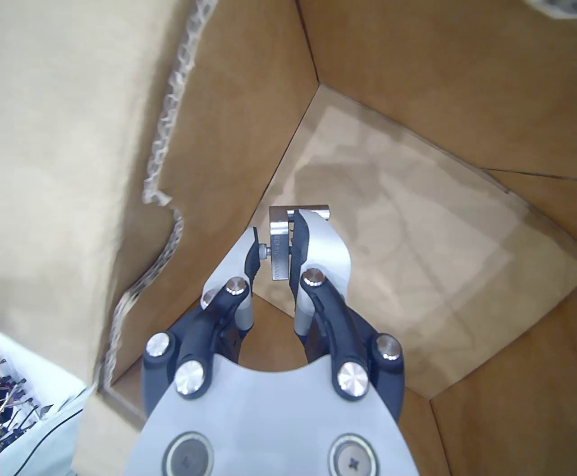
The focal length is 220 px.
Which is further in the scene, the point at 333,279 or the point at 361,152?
the point at 361,152

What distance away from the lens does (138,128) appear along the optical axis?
0.060 metres

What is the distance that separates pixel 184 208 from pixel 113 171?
0.032 meters

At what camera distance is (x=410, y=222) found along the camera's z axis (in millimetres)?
189

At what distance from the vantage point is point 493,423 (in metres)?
0.166

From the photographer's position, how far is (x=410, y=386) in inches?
9.39

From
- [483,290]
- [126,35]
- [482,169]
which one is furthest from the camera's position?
[483,290]

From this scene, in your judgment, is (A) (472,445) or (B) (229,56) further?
(A) (472,445)

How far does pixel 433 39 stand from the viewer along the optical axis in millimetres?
62

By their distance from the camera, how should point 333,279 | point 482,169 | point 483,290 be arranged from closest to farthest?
point 333,279 → point 482,169 → point 483,290

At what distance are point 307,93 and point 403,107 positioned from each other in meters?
0.070

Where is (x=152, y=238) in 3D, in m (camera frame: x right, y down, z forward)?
(-0.057, 0.003, 0.092)

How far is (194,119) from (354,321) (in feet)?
0.279

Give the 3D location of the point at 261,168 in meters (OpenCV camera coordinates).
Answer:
(-0.017, -0.047, 0.162)

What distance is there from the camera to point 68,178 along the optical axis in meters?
0.068

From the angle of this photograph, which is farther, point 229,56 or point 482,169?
point 482,169

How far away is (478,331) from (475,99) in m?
0.230

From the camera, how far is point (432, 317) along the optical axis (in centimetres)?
20.9

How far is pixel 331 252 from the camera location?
9.3 cm

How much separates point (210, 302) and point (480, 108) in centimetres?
13.6

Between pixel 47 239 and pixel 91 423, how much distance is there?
0.136 meters

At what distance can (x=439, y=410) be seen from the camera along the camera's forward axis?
220 millimetres

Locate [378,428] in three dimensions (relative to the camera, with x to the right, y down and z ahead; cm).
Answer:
(2.3, 4.8, 4.8)
